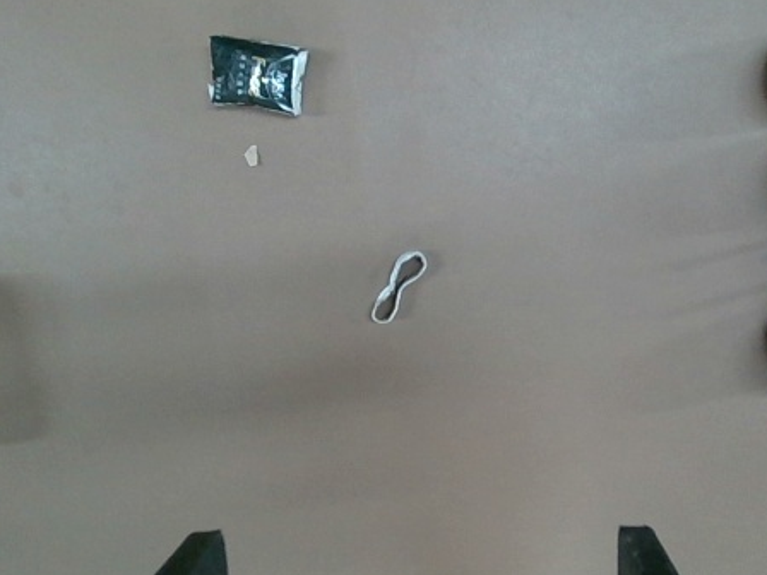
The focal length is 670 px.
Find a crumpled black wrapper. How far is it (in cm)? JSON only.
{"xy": [255, 76], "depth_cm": 54.2}
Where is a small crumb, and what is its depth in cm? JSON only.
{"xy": [254, 153], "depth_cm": 57.6}
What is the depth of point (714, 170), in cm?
58.8
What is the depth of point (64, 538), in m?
0.652
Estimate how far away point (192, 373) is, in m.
0.617
